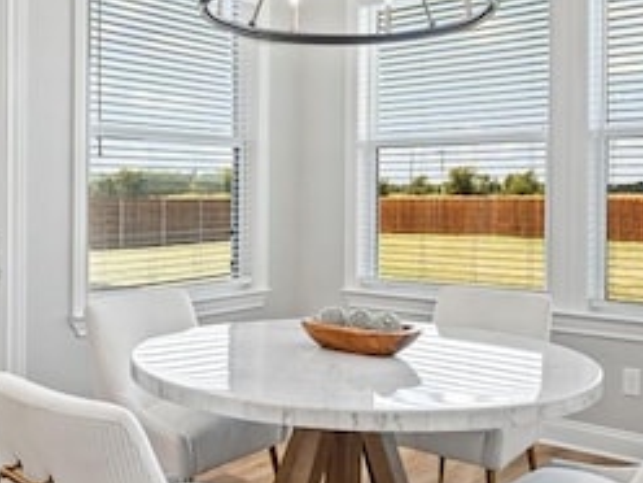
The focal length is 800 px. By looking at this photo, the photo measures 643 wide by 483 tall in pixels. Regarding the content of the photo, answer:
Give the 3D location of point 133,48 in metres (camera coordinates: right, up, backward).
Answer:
(-0.92, 0.94, -3.82)

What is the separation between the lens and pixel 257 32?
2479 millimetres

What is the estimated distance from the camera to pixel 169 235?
4094 mm

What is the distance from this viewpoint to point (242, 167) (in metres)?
4.48

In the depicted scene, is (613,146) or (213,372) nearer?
(213,372)

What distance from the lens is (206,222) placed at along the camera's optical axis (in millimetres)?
4315

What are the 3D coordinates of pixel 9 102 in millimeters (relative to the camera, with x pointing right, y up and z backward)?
(-1277, 570, -3215)

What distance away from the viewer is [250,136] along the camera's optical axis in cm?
445

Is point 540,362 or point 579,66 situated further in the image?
point 579,66

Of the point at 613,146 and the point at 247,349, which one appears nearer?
the point at 247,349

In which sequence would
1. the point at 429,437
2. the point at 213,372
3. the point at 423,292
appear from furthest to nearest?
the point at 423,292
the point at 429,437
the point at 213,372

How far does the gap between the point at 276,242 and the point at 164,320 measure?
5.47ft

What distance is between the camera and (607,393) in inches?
145

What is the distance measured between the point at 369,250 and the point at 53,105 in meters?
1.92

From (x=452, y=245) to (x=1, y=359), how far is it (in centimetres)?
227

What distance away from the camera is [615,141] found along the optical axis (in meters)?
3.64

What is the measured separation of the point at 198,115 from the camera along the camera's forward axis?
4192mm

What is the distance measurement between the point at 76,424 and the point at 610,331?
2.86 metres

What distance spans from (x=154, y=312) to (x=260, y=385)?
3.78 feet

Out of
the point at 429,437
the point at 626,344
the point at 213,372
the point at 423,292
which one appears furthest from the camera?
the point at 423,292

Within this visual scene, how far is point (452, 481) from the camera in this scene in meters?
3.35

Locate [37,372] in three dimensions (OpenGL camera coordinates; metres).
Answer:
(-1.20, -0.55, -3.39)

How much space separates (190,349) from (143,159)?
1.84 metres
